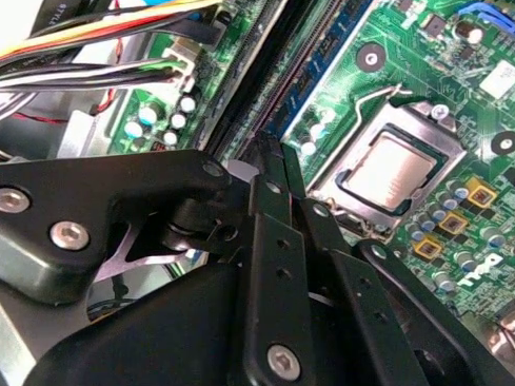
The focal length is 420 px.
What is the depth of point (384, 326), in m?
0.09
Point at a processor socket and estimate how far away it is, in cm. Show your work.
Position in the image: (383, 170)
Edge pixels: (340, 214), (433, 120)
Span in pixels = sqrt((433 - 340)^2 + (214 - 120)^2) = 132 px
Actual span ≈ 6.0 cm
Distance = focal length * actual span / span in pixels = 420 * 6.0 / 132 = 19.1 cm
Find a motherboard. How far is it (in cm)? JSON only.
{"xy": [395, 57], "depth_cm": 16.8}
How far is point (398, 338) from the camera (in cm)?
8.4
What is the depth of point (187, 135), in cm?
18.2
